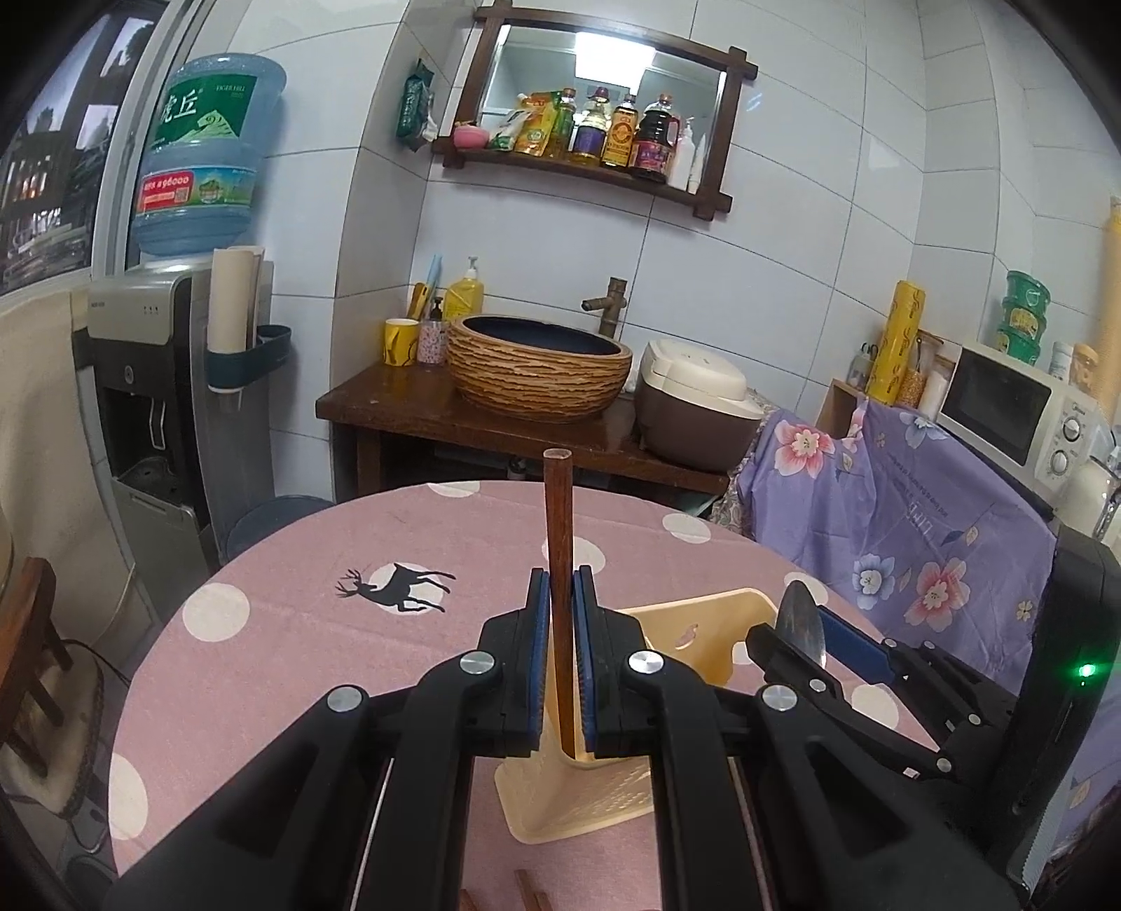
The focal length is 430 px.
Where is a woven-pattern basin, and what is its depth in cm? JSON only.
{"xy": [539, 371], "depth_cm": 71.3}
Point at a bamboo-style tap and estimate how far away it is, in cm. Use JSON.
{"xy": [609, 305], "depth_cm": 97.2}
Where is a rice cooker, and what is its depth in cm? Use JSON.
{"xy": [697, 403], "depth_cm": 67.2}
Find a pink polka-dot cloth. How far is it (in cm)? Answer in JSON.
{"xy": [280, 631], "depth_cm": 28.1}
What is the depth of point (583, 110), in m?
0.780
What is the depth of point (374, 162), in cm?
62.0
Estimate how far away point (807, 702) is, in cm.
6.3
